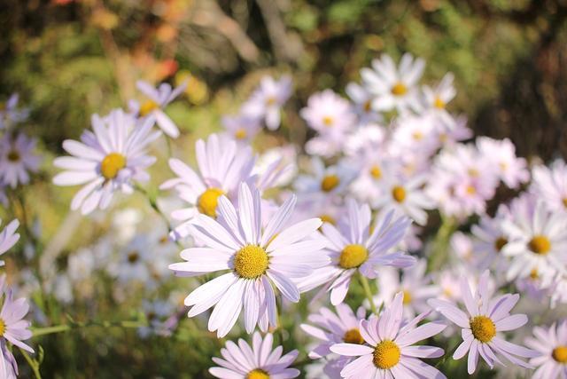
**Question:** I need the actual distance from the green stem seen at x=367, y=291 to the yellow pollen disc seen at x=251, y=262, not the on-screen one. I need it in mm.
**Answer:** roughly 47 millimeters

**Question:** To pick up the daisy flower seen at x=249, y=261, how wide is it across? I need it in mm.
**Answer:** roughly 61 millimeters

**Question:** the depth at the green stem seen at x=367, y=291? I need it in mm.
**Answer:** roughly 264 millimeters

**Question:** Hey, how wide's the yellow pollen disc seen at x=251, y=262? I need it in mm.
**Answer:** roughly 12 millimeters

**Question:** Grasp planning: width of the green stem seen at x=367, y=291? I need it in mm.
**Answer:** roughly 2 millimeters

